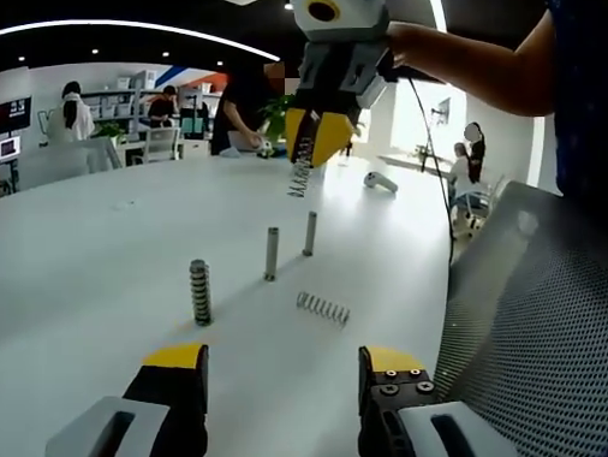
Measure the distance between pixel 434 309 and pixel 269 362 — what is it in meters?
0.187

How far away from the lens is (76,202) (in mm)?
440

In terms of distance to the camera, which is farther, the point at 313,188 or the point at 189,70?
the point at 189,70

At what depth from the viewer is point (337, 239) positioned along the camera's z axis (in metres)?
0.400

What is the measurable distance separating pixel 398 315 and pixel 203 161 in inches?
43.21

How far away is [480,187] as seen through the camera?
100.43 inches

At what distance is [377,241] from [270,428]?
34.1cm

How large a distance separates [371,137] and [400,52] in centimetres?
498.1

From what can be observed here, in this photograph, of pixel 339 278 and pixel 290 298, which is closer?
pixel 290 298

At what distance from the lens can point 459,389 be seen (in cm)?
14.7

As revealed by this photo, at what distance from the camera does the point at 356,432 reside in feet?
0.385

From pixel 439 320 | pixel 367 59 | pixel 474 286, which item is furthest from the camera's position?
pixel 474 286

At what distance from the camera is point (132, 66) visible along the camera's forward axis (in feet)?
11.765

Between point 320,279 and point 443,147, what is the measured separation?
3829mm

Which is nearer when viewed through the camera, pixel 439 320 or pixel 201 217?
pixel 439 320

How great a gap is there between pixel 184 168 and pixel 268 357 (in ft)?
2.979

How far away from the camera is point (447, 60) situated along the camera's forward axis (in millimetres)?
224

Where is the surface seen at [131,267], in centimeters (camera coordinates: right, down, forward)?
(-20.3, 4.6, 24.9)

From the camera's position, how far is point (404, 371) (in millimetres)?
81

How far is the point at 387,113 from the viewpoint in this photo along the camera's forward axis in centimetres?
456.3

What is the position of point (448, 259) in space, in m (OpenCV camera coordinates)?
(0.245, 0.051, 0.377)

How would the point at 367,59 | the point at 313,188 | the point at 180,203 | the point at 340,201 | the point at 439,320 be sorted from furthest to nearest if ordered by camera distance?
the point at 313,188, the point at 340,201, the point at 180,203, the point at 439,320, the point at 367,59

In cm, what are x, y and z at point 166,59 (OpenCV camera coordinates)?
(-277.8, -351.2, 381.6)
